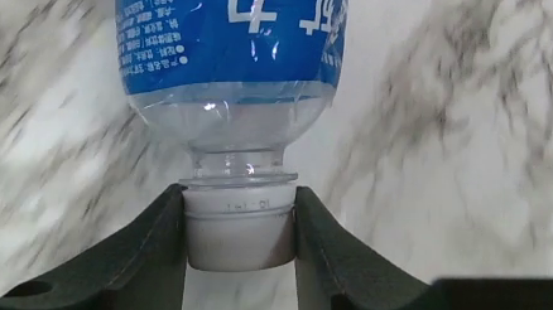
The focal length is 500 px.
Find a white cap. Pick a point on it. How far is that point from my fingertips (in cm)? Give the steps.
Where the fingertips would meet: pixel (241, 197), depth ~ 14.9 cm
White cap: pixel (239, 226), depth ~ 12.4 cm
Ahead = object depth - fingertip depth = 12.4 - 14.9 = -2.5 cm
Right of the fingertips ~ 0.0 cm
Down from the fingertips ~ 0.4 cm
Straight-line distance = sqrt(ahead**2 + right**2 + down**2) = sqrt((-2.5)**2 + 0.0**2 + 0.4**2) = 2.5 cm
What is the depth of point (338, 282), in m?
0.078
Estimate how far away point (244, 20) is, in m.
0.109
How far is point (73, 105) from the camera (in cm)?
17.4
